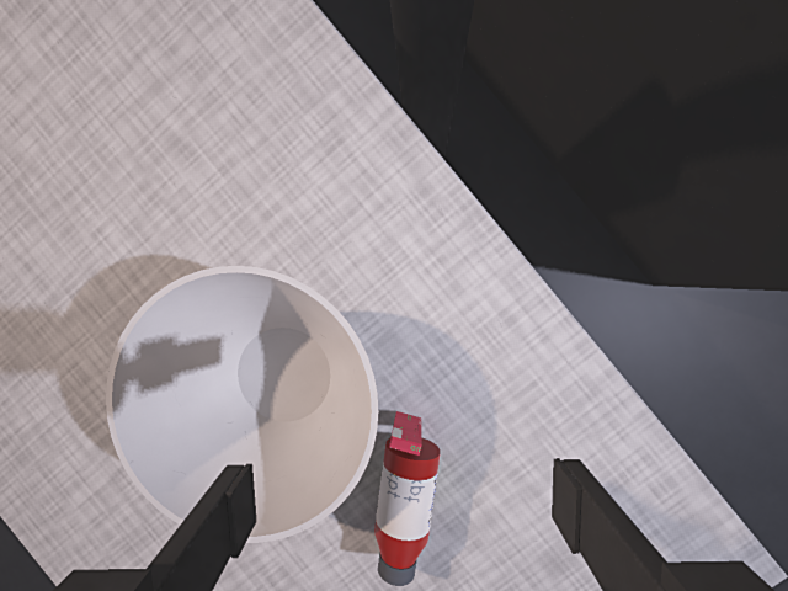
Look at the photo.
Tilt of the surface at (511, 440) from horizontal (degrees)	0
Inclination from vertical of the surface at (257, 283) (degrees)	24
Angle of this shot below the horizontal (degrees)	85
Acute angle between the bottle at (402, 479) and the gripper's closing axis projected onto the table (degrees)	81
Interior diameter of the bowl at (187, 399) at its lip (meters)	0.170
